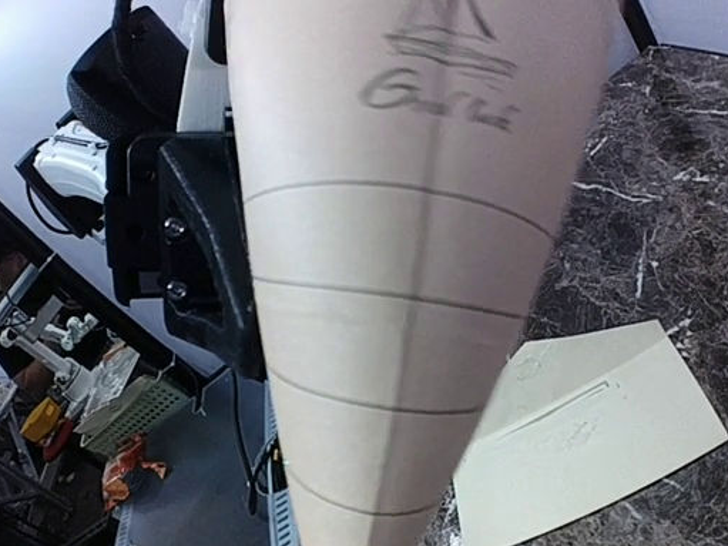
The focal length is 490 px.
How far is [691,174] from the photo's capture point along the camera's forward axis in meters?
0.441

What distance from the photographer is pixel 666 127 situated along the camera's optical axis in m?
0.515

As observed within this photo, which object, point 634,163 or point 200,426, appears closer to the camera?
point 634,163

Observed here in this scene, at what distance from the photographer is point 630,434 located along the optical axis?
31.8 cm

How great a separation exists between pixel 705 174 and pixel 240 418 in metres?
0.686

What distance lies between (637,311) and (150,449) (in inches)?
32.09

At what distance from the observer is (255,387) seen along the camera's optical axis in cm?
72.1

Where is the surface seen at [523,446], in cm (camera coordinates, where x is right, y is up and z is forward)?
(13.4, -14.3, 37.5)

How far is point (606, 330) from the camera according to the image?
15.74 inches

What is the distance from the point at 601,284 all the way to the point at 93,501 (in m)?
3.151

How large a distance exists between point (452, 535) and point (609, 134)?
0.526 m

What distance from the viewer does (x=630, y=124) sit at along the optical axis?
22.29 inches

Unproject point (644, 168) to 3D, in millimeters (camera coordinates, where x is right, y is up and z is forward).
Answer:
(327, 122, 498)

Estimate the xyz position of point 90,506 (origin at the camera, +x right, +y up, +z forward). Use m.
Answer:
(-1.705, -1.460, 2.482)

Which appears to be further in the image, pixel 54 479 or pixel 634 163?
pixel 54 479

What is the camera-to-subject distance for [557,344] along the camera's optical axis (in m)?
0.422

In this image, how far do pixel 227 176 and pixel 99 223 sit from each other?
40.9 centimetres

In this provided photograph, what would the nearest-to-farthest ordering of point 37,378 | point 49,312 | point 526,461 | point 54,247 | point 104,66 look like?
point 104,66 → point 526,461 → point 54,247 → point 49,312 → point 37,378

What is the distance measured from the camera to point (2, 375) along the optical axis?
2.862m

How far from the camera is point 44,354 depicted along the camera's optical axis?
112.6cm

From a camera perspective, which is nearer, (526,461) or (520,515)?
(520,515)

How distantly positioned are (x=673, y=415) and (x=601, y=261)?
19.3 centimetres

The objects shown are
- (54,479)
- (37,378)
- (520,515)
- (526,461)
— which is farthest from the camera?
(54,479)
